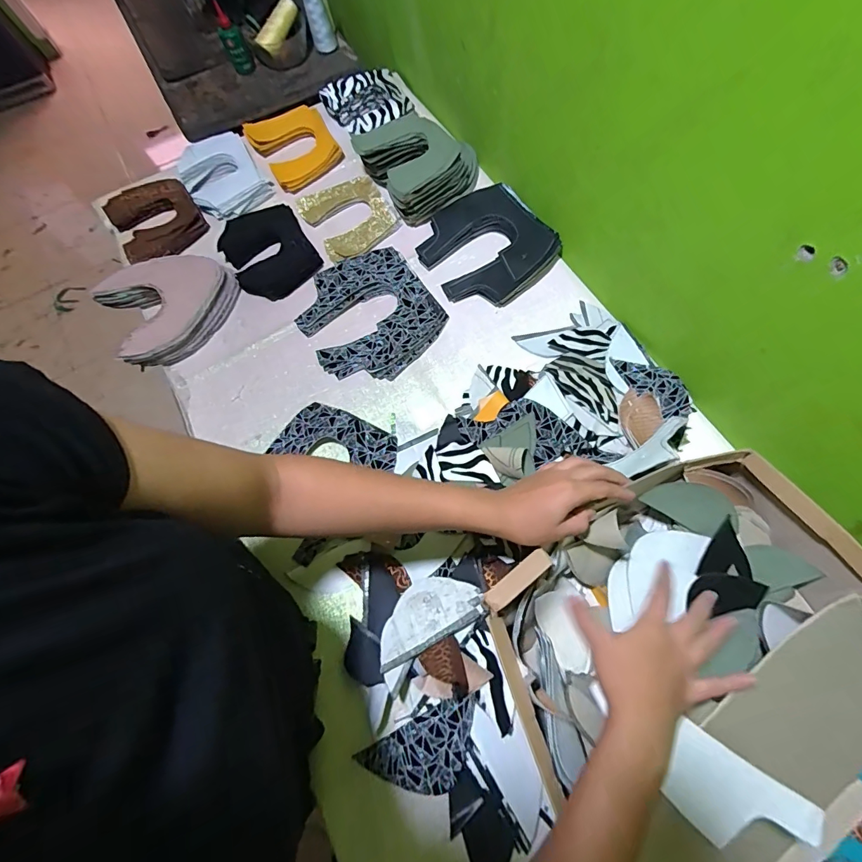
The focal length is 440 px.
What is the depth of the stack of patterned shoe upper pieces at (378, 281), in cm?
64.7
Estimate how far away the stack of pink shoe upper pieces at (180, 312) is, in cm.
65.8
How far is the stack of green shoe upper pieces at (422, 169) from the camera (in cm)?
73.0
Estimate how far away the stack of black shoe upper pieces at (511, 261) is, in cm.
67.8
